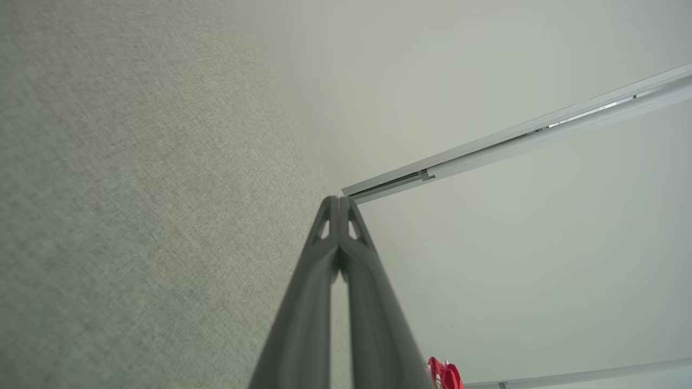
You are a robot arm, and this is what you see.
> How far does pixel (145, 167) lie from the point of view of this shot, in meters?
0.149 meters, roughly.
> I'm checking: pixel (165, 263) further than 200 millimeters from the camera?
Nope.
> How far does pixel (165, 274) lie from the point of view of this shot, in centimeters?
Maybe 13.9 centimeters.
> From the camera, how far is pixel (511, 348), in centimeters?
I'd estimate 98.5 centimeters.
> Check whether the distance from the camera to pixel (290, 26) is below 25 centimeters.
Nope.
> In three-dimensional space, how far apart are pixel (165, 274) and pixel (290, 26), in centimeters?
That's roughly 61.7 centimeters.
